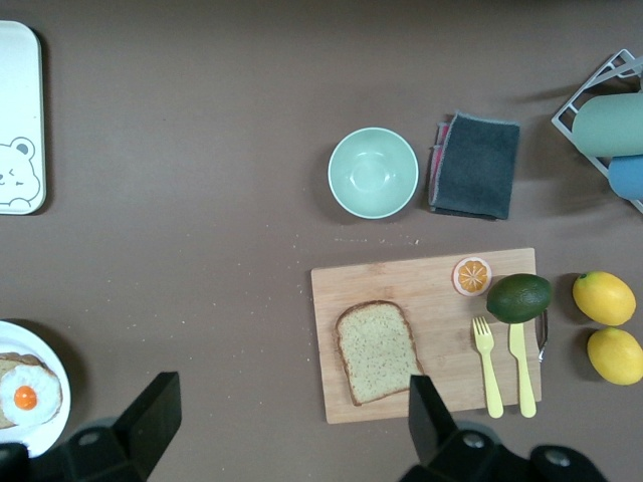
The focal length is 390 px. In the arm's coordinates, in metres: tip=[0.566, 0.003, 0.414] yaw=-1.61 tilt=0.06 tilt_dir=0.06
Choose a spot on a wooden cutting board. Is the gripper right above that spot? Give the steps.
Wooden cutting board: pixel (438, 313)
Spot straight below the gripper: (315, 266)
Offset right in the picture ≈ 0.179 m
Offset up in the picture ≈ -0.071 m
Picture right, in the arm's axes = (cos(yaw), sin(yaw)) = (cos(-1.61), sin(-1.61)) = (-0.039, -0.999)
Picture up, in the arm's axes = (-sin(yaw), cos(yaw)) = (0.999, -0.039)
Move = offset right × picture right + offset up × picture up = 0.179 × (-0.039, -0.999) + (-0.071) × (0.999, -0.039) = (-0.078, -0.176) m
Target = tip + move = (0.566, 0.003) + (-0.078, -0.176) = (0.488, -0.173) m
Length of the move = √((-0.078)² + (-0.176)²) = 0.193 m
Lined up (within 0.02 m)? 0.193 ≥ 0.02, so no
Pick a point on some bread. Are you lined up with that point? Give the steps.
Bread: pixel (376, 343)
Spot straight below the gripper: (315, 266)
Offset right in the picture ≈ 0.088 m
Offset up in the picture ≈ -0.116 m
Picture right, in the arm's axes = (cos(yaw), sin(yaw)) = (cos(-1.61), sin(-1.61)) = (-0.039, -0.999)
Picture up, in the arm's axes = (-sin(yaw), cos(yaw)) = (0.999, -0.039)
Move = offset right × picture right + offset up × picture up = 0.088 × (-0.039, -0.999) + (-0.116) × (0.999, -0.039) = (-0.119, -0.083) m
Target = tip + move = (0.566, 0.003) + (-0.119, -0.083) = (0.447, -0.080) m
Length of the move = √((-0.119)² + (-0.083)²) = 0.145 m
Lined up (within 0.02 m)? 0.145 ≥ 0.02, so no
